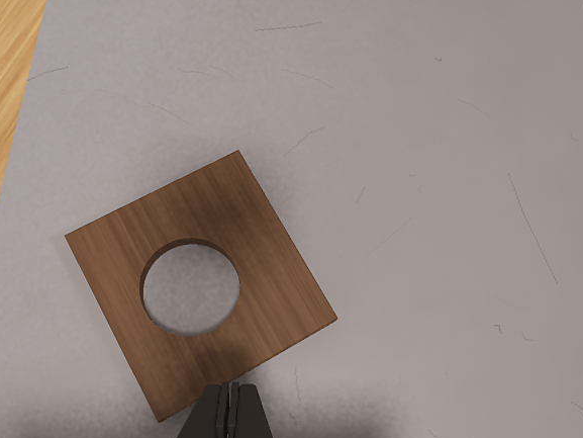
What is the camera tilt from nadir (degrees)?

18

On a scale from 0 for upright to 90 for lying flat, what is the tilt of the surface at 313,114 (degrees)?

90

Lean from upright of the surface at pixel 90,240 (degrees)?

90

